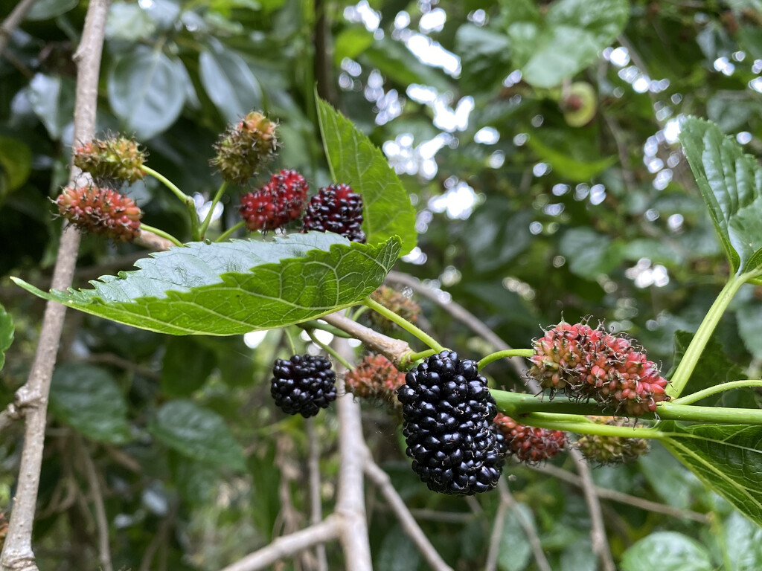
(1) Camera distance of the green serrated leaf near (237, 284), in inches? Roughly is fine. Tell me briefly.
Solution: Around 6 inches.
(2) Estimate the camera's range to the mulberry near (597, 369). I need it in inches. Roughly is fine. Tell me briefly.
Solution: Depth: 6 inches.
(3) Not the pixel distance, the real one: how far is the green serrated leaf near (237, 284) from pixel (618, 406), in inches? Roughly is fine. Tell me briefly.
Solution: Looks like 3 inches.
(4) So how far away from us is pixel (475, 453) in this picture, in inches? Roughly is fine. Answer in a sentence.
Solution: It's 6 inches away.
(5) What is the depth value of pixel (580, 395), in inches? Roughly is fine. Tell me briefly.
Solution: Roughly 6 inches from the viewpoint.
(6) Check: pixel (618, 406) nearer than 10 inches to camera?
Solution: yes
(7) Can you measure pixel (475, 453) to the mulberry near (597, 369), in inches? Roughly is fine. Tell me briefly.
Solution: Estimated: 1 inch.
